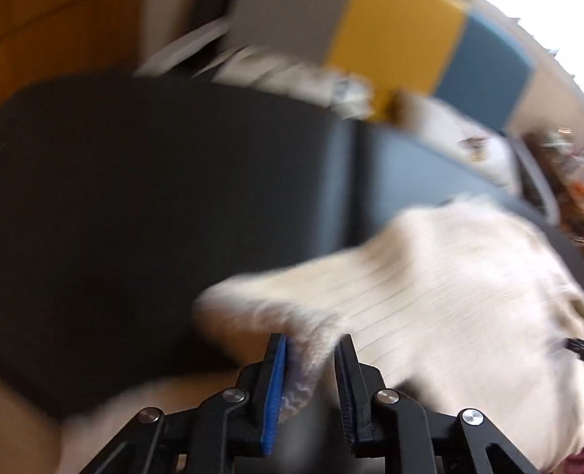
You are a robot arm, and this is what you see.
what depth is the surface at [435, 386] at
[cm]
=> 22.6
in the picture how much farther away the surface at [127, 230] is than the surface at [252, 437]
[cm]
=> 21.6
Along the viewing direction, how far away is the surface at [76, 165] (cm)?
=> 31.8
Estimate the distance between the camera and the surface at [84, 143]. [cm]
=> 34.4
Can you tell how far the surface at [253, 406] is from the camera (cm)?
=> 7.4
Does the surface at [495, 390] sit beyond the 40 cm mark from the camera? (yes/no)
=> No.
